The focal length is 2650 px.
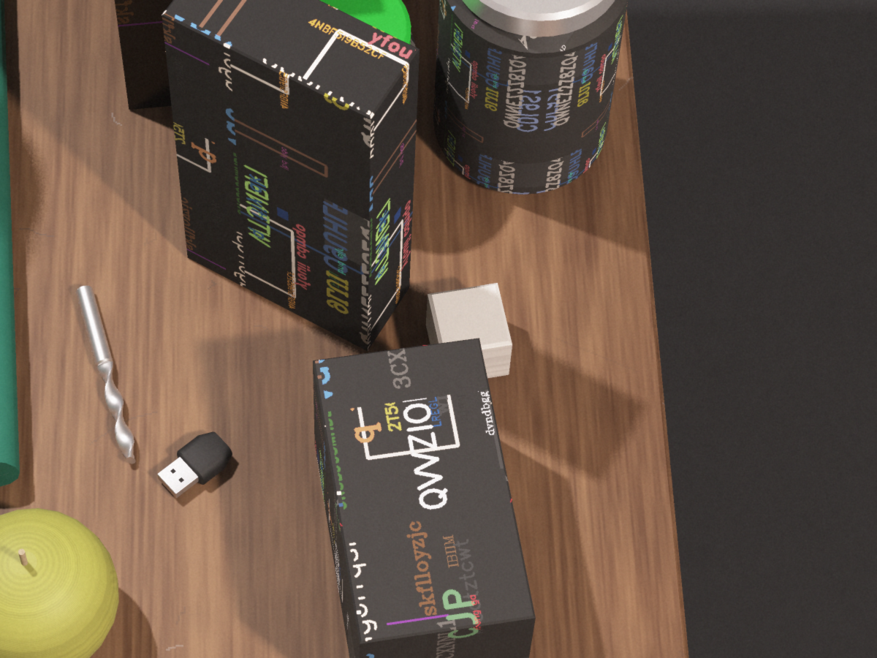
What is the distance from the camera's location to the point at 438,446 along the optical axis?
1011mm

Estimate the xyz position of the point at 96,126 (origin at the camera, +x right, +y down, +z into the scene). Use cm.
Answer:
(-15.0, -8.9, 116.5)

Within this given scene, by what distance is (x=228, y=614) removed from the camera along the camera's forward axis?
3.470 ft

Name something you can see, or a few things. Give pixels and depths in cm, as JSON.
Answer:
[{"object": "block", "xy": [472, 322], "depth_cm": 109.0}]

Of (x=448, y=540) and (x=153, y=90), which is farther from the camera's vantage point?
(x=153, y=90)

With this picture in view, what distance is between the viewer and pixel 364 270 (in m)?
1.057

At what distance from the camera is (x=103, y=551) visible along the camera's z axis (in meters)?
1.022

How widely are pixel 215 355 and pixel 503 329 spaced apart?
12.3 cm

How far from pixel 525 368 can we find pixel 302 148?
16.6 centimetres

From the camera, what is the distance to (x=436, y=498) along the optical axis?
1001 mm

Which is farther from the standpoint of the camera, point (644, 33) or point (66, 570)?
point (644, 33)

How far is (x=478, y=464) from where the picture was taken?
1008mm

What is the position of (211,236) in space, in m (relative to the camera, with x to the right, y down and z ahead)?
(-0.095, -0.039, 1.105)

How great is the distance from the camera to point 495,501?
100.1 centimetres

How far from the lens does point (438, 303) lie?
43.08 inches

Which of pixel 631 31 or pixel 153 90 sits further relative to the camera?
pixel 631 31

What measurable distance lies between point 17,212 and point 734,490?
0.774m

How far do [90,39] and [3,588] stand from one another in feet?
0.975
